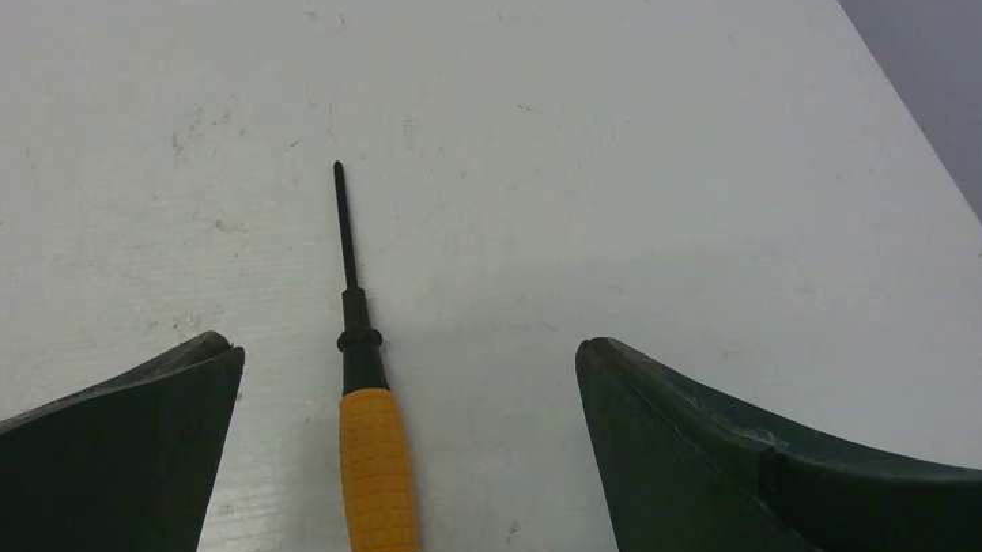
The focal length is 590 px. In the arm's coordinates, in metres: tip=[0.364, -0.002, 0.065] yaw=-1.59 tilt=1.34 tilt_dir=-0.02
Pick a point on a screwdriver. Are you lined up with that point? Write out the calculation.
Screwdriver: at (374, 468)
Where the gripper would land if it went straight down: (409, 413)
Offset right in the image ~ -0.011 m
Offset up in the image ~ -0.021 m
Image right, in the arm's axes = (cos(yaw), sin(yaw)) = (cos(-1.59), sin(-1.59)) = (-0.019, -1.000)
Image up, in the arm's axes = (-sin(yaw), cos(yaw)) = (1.000, -0.019)
Move = offset right * image right + offset up * image up = -0.011 * (-0.019, -1.000) + (-0.021) * (1.000, -0.019) = (-0.021, 0.011) m
New position = tip + move = (0.364, -0.002) + (-0.021, 0.011) = (0.343, 0.009) m
Distance to move = sqrt((-0.021)**2 + 0.011**2) = 0.024 m
Lined up (within 0.02 m)? 0.024 >= 0.02, so no
